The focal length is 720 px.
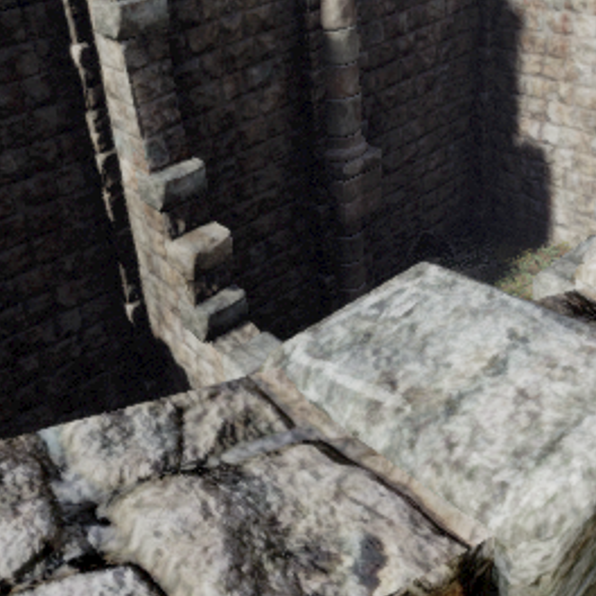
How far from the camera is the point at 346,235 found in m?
14.5

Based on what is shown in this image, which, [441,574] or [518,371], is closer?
[441,574]

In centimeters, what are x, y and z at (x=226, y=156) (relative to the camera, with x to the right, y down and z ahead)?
(-127, -252, 1237)

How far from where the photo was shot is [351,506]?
1373mm

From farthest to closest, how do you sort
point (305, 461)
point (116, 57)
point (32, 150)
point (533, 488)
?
1. point (32, 150)
2. point (116, 57)
3. point (305, 461)
4. point (533, 488)

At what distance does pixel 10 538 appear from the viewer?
3.74 feet

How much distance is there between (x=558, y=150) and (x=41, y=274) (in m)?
10.9

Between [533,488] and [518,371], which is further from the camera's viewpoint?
[518,371]

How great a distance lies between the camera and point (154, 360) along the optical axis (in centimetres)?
1274

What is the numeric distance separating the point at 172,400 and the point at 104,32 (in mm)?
8782

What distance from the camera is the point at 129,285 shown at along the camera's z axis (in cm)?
1176

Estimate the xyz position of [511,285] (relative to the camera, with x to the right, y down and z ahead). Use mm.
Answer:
(4454, -373, 15718)

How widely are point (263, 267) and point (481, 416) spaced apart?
12528 mm

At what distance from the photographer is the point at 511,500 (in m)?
1.38

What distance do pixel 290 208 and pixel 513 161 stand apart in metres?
5.92

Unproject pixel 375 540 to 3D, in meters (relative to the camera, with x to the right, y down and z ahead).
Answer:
(0.13, 0.40, 1.30)

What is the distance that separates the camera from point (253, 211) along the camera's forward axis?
13.3m

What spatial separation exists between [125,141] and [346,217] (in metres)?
5.02

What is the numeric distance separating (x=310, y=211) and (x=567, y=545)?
13001 mm

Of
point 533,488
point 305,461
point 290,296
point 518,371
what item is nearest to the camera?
point 533,488

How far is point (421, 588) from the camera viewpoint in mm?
1256

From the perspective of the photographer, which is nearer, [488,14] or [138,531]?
[138,531]

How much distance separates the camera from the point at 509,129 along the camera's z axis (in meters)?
16.2
